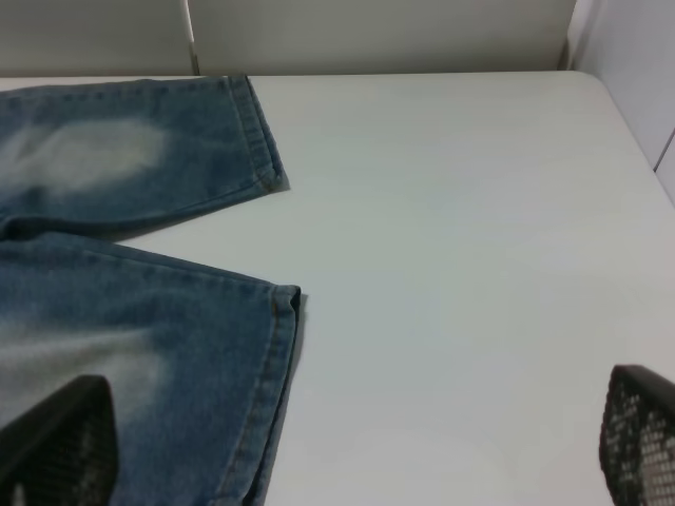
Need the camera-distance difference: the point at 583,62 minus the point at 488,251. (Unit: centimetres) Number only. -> 19.2
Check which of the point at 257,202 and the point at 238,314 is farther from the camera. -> point at 257,202
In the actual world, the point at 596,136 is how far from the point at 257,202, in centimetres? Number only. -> 33.0
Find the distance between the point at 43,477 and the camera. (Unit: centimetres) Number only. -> 8.6
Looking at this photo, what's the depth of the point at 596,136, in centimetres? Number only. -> 62.0
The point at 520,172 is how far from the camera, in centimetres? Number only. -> 58.3
